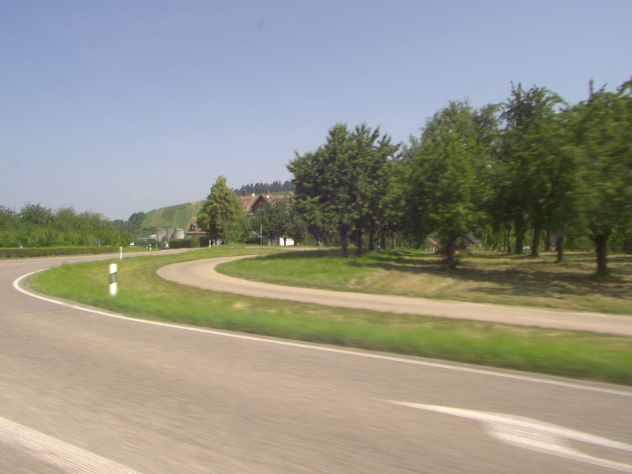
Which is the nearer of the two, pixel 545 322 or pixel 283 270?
pixel 545 322

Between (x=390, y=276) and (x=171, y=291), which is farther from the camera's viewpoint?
(x=390, y=276)

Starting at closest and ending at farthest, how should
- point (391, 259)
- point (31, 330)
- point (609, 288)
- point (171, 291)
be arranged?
point (31, 330) → point (171, 291) → point (609, 288) → point (391, 259)

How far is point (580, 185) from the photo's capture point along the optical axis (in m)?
13.8

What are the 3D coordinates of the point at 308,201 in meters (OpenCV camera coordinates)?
(-0.48, -2.00, 27.20)

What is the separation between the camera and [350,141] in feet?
95.6

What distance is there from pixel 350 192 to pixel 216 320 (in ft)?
68.7

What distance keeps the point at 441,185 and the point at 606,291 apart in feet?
25.6

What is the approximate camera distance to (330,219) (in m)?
27.4

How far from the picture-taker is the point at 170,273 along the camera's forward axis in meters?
23.4

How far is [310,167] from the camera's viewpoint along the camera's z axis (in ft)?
90.9

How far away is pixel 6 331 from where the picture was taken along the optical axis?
24.6 feet

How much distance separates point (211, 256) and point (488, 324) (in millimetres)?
31113

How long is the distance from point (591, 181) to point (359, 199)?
15.6m

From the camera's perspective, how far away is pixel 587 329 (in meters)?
9.79

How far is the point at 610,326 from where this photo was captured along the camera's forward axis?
33.2 ft

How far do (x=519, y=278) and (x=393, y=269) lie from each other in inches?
230

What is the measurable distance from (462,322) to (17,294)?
37.8ft

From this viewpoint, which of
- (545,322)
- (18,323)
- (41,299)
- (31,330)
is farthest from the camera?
(41,299)

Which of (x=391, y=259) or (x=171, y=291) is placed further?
(x=391, y=259)

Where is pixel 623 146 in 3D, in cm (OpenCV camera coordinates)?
(924, -262, 1426)

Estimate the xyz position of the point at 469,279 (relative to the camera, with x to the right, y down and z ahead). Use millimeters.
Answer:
(6822, 1802, 20876)

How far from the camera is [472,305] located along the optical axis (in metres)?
13.1
